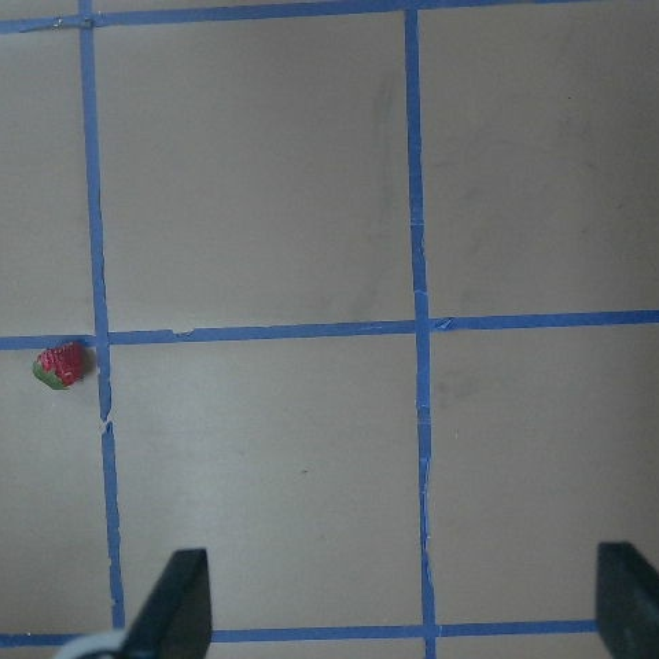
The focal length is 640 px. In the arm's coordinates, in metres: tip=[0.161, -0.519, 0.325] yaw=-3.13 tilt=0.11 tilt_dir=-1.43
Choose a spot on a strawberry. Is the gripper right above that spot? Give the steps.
Strawberry: at (61, 364)
Spot straight below the gripper: (377, 409)
Gap right in the picture ≈ -0.228 m
Gap up in the picture ≈ 0.040 m
Picture right, in the arm's axes = (cos(yaw), sin(yaw)) = (cos(-3.13), sin(-3.13)) = (-1.000, -0.012)
Picture up, in the arm's axes = (-sin(yaw), cos(yaw)) = (0.012, -1.000)
Move = gap right × picture right + gap up × picture up = -0.228 × (-1.000, -0.012) + 0.040 × (0.012, -1.000) = (0.228, -0.037) m
Goal = tip + move = (0.161, -0.519) + (0.228, -0.037) = (0.389, -0.556) m
Distance to move = √(0.228² + (-0.037)²) = 0.231 m
Lined up (within 0.02 m)? 0.231 ≥ 0.02, so no
